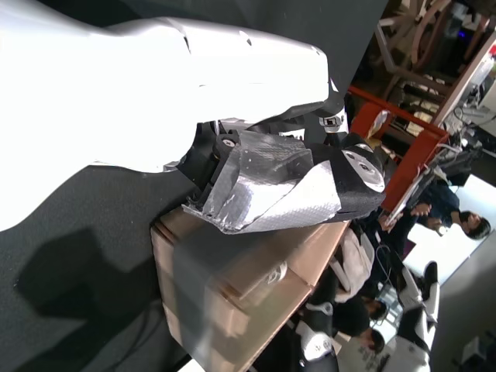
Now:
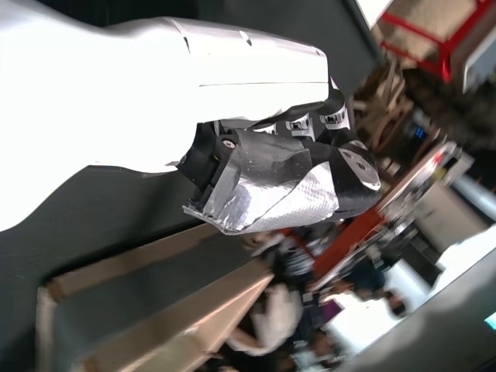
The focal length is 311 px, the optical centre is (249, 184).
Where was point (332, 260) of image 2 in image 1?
[398, 190]
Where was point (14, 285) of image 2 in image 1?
[125, 237]
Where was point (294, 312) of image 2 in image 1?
[368, 254]
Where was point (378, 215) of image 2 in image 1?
[437, 132]
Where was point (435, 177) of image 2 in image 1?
out of view
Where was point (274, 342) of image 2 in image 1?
[357, 286]
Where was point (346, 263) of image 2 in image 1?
[413, 191]
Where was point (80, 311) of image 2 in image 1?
[193, 246]
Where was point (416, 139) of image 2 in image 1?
[460, 41]
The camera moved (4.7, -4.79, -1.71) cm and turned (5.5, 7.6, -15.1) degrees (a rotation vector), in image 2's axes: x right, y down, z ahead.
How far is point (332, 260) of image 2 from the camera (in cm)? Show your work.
Match in image 1: (398, 190)
Lens distortion: small
Corrected for the turn = (398, 190) rotated by (-5.5, -7.6, 15.1) degrees = (342, 251)
Shift in x = 342 - 332 = 10 px
Pixels from centre = 342 - 249 = 93 px
Depth = (focal length × move right - pixels from centre × move ahead) / shift = (311 × 4.7 - 93 × (-1.71)) / 10 = (1461.7 - (-159.03)) / 10 = 1620.73 / 10 = 162.1 cm
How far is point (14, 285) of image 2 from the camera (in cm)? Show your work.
Match in image 1: (125, 237)
Lens distortion: small
Corrected for the turn = (125, 237) rotated by (-5.5, -7.6, 15.1) degrees = (57, 230)
Shift in y = 230 - 285 = -55 px
Pixels from centre = 230 - 184 = 46 px
Depth = (focal length × move down - pixels from centre × move ahead) / shift = (311 × (-4.79) - 46 × (-1.71)) / (-55) = (-1489.69 - (-78.66)) / (-55) = -1411.03 / (-55) = 25.7 cm
